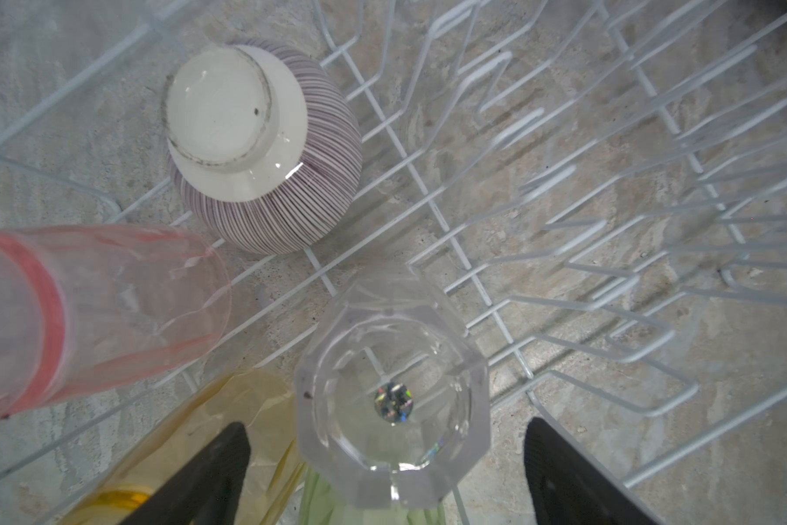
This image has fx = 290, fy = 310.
In the wrist camera view, aligning the jaws with the dish rack at (x=473, y=77) takes a move of 6.7 cm right and 10.7 cm up.
The lateral correction needed for the pink tumbler at (x=97, y=305) is to the left.
In the eye-in-hand camera, the up/down gap between the gripper's aim and the pink tumbler at (x=97, y=305) is 2.6 cm up.
The axial distance from the jaws to the dish rack at (x=473, y=77) is 17.6 cm.
